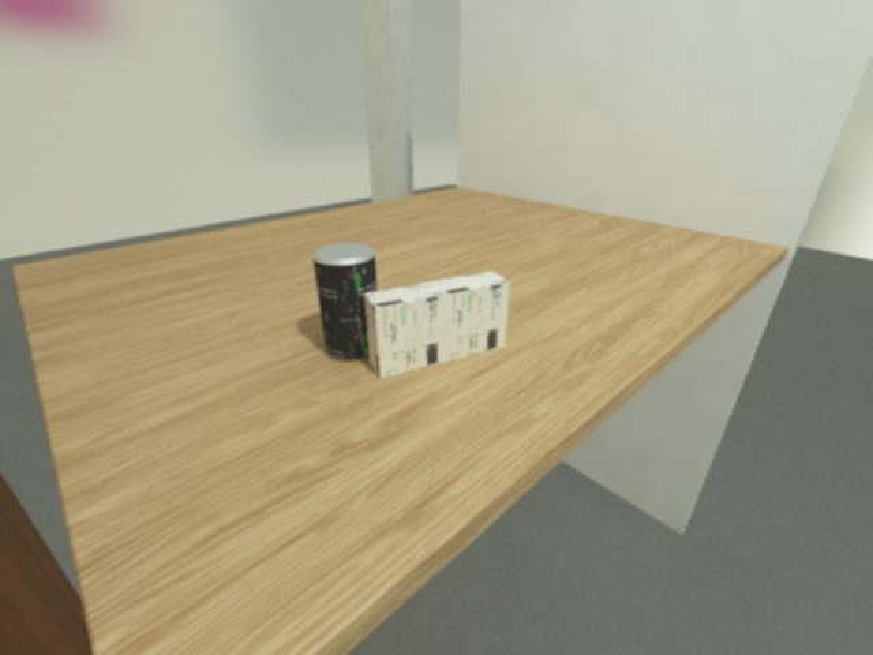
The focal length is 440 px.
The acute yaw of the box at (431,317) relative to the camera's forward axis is 65 deg.
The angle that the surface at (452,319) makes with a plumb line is 0 deg.
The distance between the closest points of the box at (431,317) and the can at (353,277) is 0.005 meters.
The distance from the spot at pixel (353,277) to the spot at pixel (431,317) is 0.091 meters.
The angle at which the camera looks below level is 28 deg.
